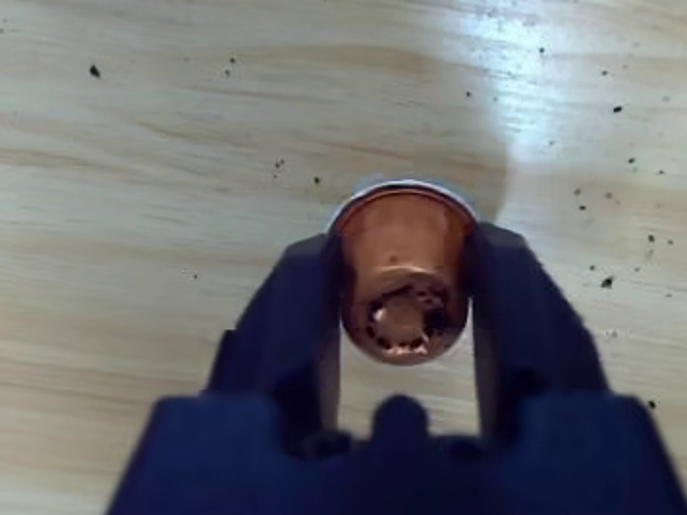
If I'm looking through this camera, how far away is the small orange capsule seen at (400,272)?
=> 10.1 centimeters
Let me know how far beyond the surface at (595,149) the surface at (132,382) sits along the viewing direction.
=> 4.3 centimeters
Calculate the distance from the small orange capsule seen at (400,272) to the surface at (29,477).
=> 14.2 centimeters
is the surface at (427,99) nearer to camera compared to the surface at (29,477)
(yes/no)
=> yes
